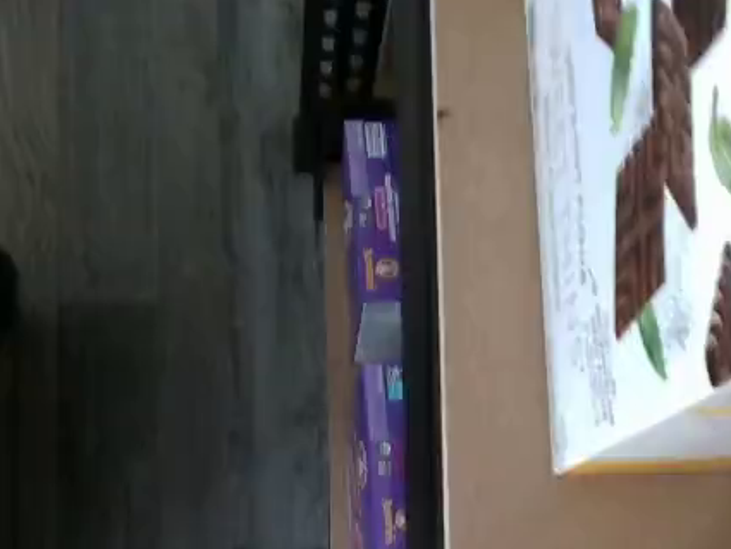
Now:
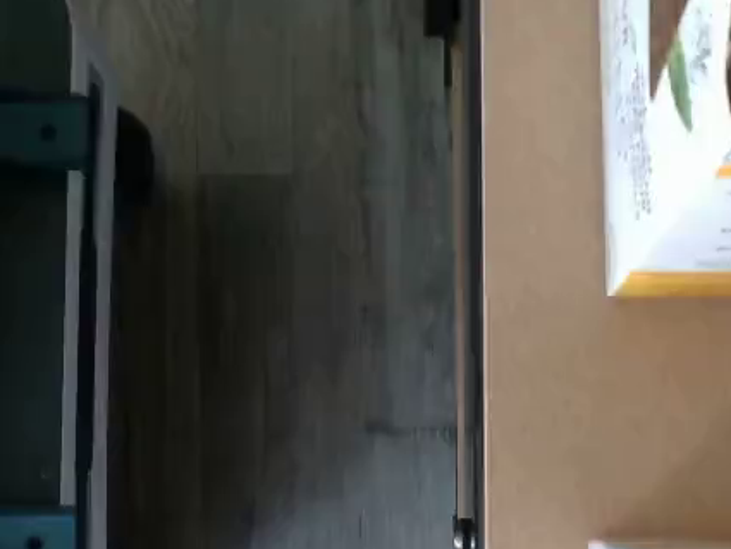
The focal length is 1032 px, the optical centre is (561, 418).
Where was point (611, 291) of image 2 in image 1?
[558, 469]
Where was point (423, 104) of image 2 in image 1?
[293, 235]
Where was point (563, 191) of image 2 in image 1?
[513, 385]
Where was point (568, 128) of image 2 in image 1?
[516, 331]
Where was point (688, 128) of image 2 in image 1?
[662, 377]
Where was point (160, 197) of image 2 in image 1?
[18, 325]
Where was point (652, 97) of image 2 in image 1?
[618, 339]
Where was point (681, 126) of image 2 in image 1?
[654, 374]
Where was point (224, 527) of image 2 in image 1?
out of view
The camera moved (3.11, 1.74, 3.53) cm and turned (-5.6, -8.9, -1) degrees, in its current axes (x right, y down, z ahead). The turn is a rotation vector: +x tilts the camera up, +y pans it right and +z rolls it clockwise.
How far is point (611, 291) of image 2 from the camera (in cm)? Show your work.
Match in image 1: (558, 469)
Lens distortion: small
Without the rotation = (558, 469) rotated by (5.6, 8.9, 1) degrees = (720, 369)
Shift in x = 720 − 611 = 109 px
Pixels from centre = 720 − 561 = 159 px
Depth = (focal length × move right − pixels from centre × move ahead) ÷ shift = (1032 × 3.11 − 159 × 3.53) ÷ 109 = (3209.52 − 561.27) ÷ 109 = 2648.25 ÷ 109 = 24.3 cm
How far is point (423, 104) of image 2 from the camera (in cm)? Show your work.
Match in image 1: (293, 235)
Lens distortion: small
Without the rotation = (293, 235) rotated by (5.6, 8.9, 1) degrees = (459, 132)
Shift in x = 459 − 423 = 36 px
Pixels from centre = 459 − 561 = -102 px
Depth = (focal length × move right − pixels from centre × move ahead) ÷ shift = (1032 × 3.11 − (-102) × 3.53) ÷ 36 = (3209.52 − (-360.06)) ÷ 36 = 3569.58 ÷ 36 = 99.2 cm
